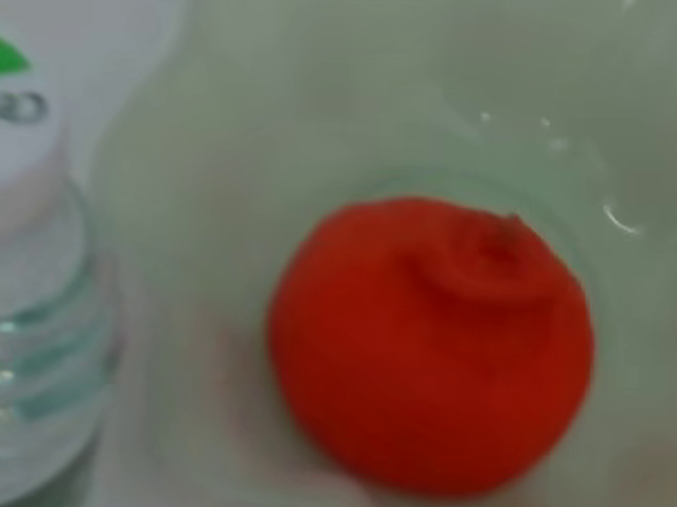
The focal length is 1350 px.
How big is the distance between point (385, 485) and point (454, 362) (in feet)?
0.150

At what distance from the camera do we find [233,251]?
0.371 meters

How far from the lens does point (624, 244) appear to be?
41.6 cm

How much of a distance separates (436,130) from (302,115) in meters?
0.047

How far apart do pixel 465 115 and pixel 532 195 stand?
33 mm

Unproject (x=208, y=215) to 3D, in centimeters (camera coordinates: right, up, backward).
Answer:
(-3.4, 1.0, -36.4)

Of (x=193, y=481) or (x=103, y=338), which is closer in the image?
(x=103, y=338)

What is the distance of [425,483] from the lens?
34.8 centimetres

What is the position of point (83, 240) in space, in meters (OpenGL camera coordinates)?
(-0.043, 0.002, -0.233)

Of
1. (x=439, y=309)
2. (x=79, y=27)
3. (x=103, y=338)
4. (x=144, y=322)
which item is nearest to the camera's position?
(x=103, y=338)

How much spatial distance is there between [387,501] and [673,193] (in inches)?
5.26

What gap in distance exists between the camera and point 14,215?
201 millimetres

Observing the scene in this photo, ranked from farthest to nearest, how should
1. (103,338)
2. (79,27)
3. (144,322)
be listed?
(79,27)
(144,322)
(103,338)

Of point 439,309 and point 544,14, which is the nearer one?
point 439,309

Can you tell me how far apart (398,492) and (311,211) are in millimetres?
88

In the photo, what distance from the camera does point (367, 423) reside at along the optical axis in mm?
337

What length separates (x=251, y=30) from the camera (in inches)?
14.89

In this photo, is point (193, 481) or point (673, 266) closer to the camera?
point (193, 481)

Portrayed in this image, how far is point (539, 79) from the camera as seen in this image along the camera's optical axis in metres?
0.420

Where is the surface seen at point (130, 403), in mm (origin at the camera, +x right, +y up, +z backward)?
(-54, -39, -365)

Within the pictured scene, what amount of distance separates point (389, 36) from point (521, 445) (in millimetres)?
132

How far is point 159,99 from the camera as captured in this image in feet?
1.157

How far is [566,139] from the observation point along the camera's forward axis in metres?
0.425
